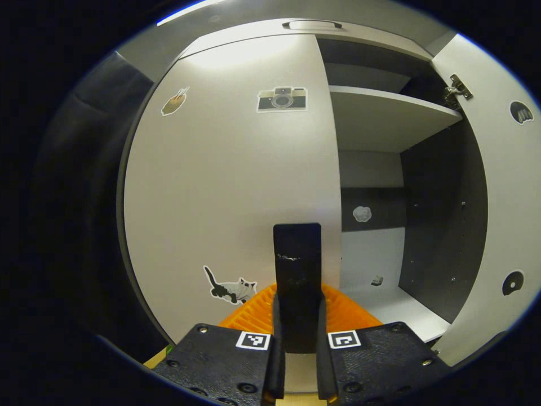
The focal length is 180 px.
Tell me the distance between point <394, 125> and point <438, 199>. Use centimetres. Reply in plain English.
Somewhere around 18.9 cm.

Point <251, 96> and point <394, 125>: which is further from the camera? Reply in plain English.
Point <394, 125> is deeper.

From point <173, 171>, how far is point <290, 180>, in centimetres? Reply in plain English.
It comes to 11.7 cm.

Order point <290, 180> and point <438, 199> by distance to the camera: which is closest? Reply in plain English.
Should be point <290, 180>.

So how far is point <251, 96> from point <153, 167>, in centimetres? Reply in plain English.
Just about 13.5 cm.

